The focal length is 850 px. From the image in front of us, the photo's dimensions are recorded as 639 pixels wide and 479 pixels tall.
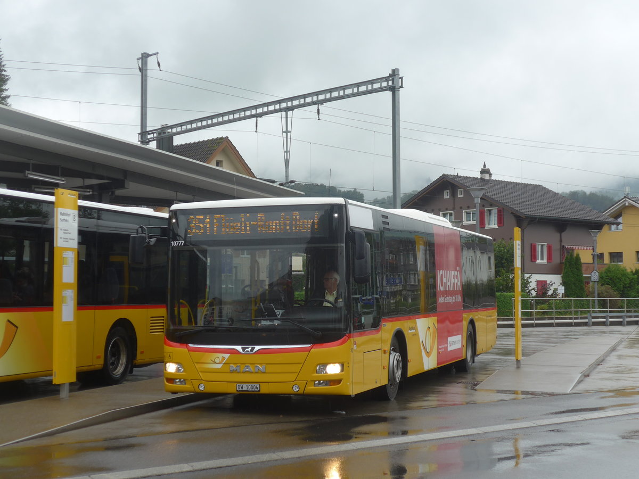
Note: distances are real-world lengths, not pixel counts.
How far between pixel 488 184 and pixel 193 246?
57.7m

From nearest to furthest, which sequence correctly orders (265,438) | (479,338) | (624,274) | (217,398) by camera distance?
1. (265,438)
2. (217,398)
3. (479,338)
4. (624,274)

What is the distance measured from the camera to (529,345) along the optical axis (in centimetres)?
2534

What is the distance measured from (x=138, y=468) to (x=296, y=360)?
307 cm

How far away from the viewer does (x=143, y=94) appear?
3331 cm

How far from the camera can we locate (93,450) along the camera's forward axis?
8297mm

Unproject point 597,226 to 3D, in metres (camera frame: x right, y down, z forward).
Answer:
(22.89, -1.03, 69.81)

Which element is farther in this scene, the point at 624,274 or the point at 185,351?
the point at 624,274

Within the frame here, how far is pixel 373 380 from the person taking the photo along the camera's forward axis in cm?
1111

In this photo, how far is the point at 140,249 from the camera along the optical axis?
37.4 ft

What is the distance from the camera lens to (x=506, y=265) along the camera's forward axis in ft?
188

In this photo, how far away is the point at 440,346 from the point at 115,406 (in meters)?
6.02

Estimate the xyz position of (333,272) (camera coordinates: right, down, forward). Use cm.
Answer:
(17, 41, 1038)

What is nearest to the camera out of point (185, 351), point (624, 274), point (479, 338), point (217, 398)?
point (185, 351)

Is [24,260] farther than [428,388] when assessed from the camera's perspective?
No

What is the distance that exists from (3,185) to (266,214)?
15.3m

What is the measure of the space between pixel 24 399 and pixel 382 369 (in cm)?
534

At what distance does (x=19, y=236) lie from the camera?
11.8m

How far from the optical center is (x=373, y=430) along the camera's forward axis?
372 inches

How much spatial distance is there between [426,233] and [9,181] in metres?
16.7

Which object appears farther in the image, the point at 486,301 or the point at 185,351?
the point at 486,301

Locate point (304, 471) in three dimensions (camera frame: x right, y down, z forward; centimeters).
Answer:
(-13, 198, 723)

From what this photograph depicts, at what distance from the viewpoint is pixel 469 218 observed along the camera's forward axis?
219ft
